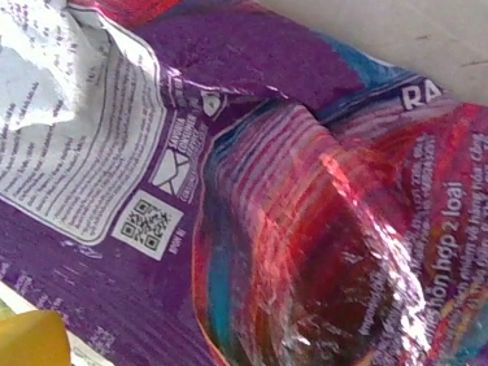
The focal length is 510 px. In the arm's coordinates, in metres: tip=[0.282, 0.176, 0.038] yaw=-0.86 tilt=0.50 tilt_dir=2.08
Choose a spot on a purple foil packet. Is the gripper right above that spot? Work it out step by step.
Purple foil packet: pixel (297, 249)
Spot straight below the gripper: (304, 336)
Error right in the picture ≈ 0.002 m
Error up in the picture ≈ 0.021 m
Picture right, in the arm's axes = (cos(yaw), sin(yaw)) = (cos(-0.86), sin(-0.86)) = (0.652, -0.758)
Picture up, in the arm's axes = (-sin(yaw), cos(yaw)) = (0.758, 0.652)
Move = error right × picture right + error up × picture up = 0.002 × (0.652, -0.758) + 0.021 × (0.758, 0.652) = (0.017, 0.012) m
Goal = tip + move = (0.282, 0.176) + (0.017, 0.012) = (0.299, 0.188) m
Length of the move = √(0.017² + 0.012²) = 0.021 m
Lined up (within 0.02 m)? 0.021 ≥ 0.02, so no
